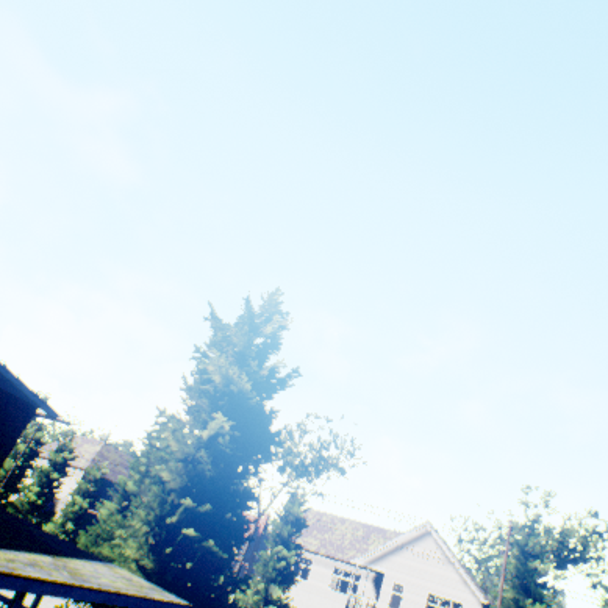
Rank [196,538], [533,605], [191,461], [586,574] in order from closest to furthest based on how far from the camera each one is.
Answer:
[196,538] → [191,461] → [533,605] → [586,574]

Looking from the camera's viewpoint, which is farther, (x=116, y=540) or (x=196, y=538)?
(x=116, y=540)

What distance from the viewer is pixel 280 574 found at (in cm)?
3770

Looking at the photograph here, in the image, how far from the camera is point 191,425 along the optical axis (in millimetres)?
19877

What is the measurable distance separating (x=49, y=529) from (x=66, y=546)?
37.6m

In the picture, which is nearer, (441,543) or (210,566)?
(210,566)

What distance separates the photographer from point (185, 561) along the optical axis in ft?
60.1

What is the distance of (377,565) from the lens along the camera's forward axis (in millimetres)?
39273

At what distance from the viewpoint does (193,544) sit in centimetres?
1908

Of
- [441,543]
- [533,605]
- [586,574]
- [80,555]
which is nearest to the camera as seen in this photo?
[80,555]

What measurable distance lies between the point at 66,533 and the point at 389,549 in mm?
29888

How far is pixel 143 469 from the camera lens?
2033 cm

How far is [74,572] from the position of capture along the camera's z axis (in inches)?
533

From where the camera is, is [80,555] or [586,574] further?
[586,574]

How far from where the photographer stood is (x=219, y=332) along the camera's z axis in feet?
68.6

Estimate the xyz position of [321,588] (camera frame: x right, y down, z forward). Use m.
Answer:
(1.72, 26.43, 44.68)

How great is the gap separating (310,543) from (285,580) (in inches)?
418

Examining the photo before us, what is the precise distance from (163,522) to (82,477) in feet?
158

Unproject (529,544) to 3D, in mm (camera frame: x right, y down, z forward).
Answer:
(15053, 16248, 31311)

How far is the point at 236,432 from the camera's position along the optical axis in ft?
61.8

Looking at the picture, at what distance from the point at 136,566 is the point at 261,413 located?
667 cm

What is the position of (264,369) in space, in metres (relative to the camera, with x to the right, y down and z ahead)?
(-1.47, 2.77, 20.06)

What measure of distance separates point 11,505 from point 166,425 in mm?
41832
